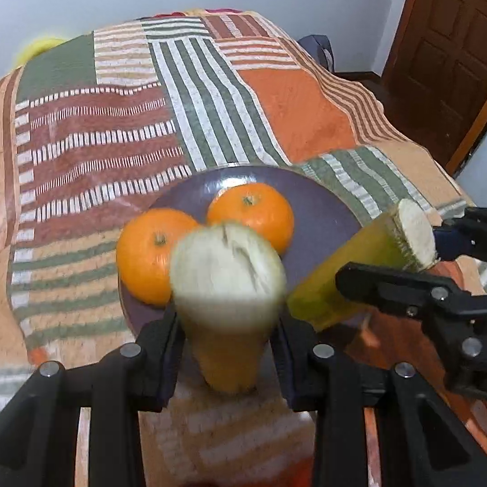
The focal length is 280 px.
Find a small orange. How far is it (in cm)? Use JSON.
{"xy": [256, 207], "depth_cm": 18.6}
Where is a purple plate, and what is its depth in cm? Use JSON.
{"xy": [326, 223], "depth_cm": 21.9}
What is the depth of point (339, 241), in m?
0.209
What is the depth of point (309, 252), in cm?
21.1
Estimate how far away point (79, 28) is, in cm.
72.6
